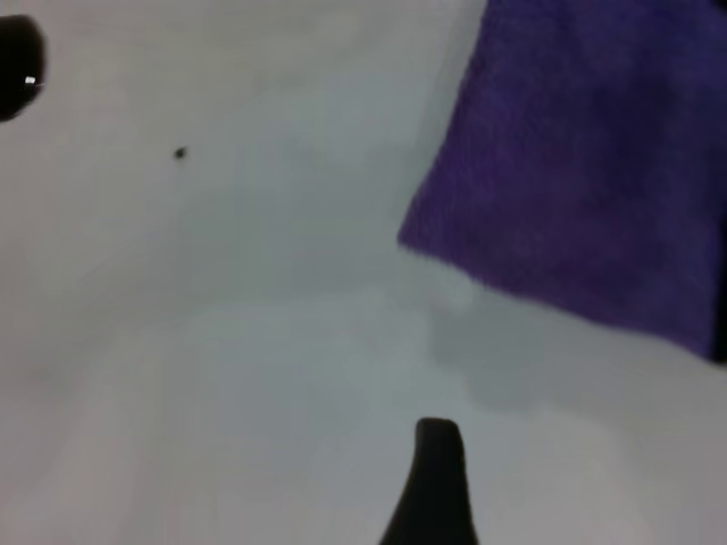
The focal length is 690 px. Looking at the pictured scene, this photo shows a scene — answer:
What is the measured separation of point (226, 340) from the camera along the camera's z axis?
28.1cm

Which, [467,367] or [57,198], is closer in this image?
[467,367]

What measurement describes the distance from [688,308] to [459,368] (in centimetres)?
8.2

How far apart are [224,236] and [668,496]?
0.634ft

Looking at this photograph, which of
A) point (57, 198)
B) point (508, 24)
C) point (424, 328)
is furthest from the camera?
point (57, 198)

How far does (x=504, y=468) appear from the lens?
26.3 cm

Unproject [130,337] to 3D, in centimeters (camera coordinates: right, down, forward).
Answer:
(-9.5, 2.5, 29.0)

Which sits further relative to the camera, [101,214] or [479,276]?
[101,214]

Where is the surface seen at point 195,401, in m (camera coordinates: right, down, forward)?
(-0.067, 0.051, 0.286)

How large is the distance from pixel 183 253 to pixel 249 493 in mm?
102

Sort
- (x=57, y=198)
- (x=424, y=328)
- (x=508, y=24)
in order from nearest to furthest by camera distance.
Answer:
1. (x=508, y=24)
2. (x=424, y=328)
3. (x=57, y=198)

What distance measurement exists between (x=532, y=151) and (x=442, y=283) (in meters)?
0.06

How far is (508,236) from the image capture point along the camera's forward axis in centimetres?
25.2

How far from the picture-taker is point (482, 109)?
9.77 inches

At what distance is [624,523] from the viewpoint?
0.26 metres

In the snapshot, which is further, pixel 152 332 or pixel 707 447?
pixel 152 332

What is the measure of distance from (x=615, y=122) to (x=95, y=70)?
0.20 meters

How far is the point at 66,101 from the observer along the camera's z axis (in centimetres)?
28.6

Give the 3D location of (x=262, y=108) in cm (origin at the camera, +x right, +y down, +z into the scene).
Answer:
(-3.7, -6.6, 27.0)

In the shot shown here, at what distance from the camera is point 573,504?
0.852 feet

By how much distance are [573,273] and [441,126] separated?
7.2 centimetres

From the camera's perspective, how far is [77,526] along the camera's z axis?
30.3 cm

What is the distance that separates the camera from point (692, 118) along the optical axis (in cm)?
23.4
